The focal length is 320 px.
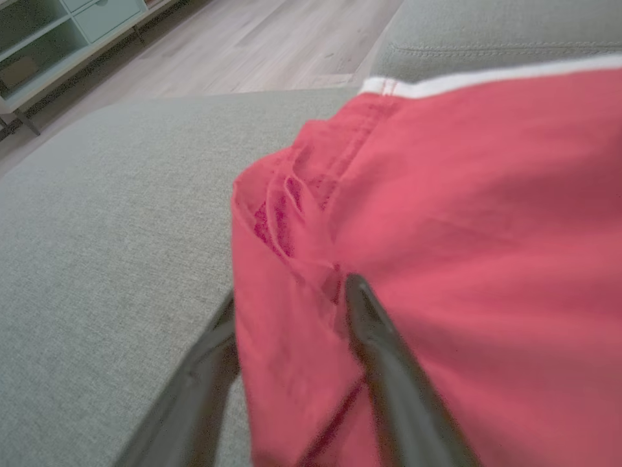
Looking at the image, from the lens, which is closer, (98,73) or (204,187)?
(204,187)

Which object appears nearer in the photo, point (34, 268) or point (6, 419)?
point (6, 419)

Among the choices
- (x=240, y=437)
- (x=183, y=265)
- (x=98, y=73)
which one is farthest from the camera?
(x=98, y=73)

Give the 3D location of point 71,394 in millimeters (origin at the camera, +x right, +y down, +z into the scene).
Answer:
(-114, 76, 137)

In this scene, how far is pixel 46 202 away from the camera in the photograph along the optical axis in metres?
0.268

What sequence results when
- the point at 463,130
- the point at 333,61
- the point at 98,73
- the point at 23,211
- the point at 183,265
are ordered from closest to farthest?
the point at 463,130 < the point at 183,265 < the point at 23,211 < the point at 333,61 < the point at 98,73

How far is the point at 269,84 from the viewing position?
3.931 feet

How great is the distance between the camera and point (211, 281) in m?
0.158

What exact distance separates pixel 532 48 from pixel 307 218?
0.359 metres

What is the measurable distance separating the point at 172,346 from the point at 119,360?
1.13 inches

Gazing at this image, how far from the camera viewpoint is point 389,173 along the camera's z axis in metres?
0.127

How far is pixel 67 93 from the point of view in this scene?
182.9 centimetres

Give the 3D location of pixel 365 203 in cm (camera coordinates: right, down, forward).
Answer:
(2.0, -1.1, 12.2)

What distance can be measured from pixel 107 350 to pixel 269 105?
0.759ft

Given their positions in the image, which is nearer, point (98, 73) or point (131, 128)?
point (131, 128)

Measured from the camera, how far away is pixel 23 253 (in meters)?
0.224

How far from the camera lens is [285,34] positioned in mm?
1488

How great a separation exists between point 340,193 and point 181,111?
0.923ft

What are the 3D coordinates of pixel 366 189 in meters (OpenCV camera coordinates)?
(0.021, -0.017, 0.124)

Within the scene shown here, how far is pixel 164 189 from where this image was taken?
0.744 ft

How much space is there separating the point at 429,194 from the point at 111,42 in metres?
2.409

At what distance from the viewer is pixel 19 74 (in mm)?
1546

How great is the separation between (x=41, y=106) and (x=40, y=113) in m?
0.068
